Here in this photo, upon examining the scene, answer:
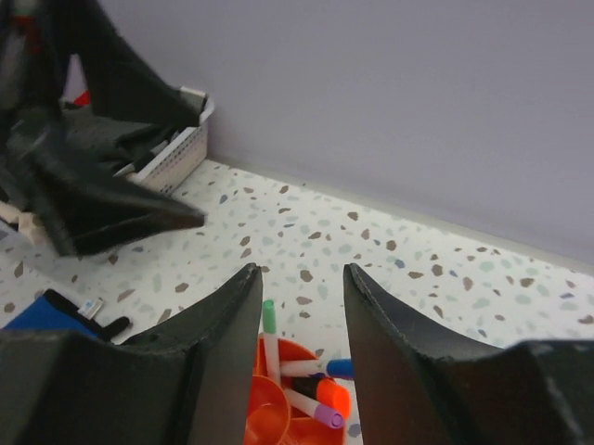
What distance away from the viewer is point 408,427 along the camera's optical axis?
0.07 metres

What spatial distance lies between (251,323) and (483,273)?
17.27 inches

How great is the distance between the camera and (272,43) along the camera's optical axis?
48.2cm

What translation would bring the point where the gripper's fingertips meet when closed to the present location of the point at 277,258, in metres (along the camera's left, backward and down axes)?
(0.038, -0.376, 0.025)

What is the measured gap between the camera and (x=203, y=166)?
0.67 meters

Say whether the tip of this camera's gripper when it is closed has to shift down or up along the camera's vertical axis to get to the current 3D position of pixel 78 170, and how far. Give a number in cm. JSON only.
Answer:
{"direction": "up", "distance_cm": 4.7}

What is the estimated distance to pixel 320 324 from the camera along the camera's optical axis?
455 mm

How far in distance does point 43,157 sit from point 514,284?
0.51m

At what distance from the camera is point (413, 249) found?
515mm

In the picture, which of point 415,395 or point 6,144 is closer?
point 415,395

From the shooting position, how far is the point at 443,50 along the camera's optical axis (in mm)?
389

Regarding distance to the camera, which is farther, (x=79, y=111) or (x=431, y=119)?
(x=79, y=111)

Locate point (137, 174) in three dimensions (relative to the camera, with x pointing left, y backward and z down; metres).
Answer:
(0.233, -0.508, -0.075)

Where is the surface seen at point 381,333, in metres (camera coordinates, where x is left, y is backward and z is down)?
(-0.017, -0.080, 0.023)

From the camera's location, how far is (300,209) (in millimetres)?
582

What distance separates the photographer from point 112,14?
58.4 cm

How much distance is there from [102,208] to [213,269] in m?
0.32

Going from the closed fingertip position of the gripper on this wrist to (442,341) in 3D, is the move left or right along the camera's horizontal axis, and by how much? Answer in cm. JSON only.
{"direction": "right", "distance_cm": 2.9}

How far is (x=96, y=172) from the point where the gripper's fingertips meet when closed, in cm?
12.5

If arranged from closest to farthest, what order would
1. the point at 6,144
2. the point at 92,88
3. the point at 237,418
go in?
1. the point at 237,418
2. the point at 6,144
3. the point at 92,88

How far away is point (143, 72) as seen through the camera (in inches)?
9.91

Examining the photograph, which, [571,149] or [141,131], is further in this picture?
[141,131]

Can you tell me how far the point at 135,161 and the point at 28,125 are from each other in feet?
1.15

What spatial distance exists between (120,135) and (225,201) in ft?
0.60

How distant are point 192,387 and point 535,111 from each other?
0.45 m

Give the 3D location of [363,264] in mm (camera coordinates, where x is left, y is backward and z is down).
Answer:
(-82, -506, 51)

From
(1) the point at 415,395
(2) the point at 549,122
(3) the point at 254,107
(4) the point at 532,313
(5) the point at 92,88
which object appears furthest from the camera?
(3) the point at 254,107
